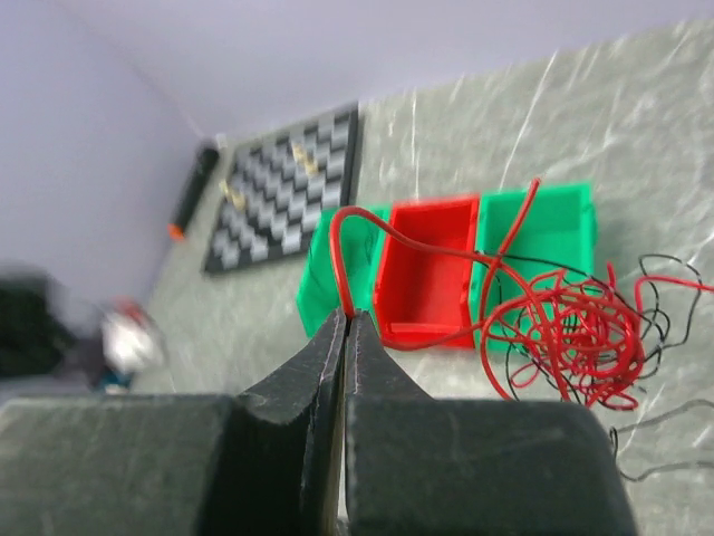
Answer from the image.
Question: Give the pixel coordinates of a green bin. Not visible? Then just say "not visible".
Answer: <552, 223>

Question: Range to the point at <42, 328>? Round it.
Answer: 18 in

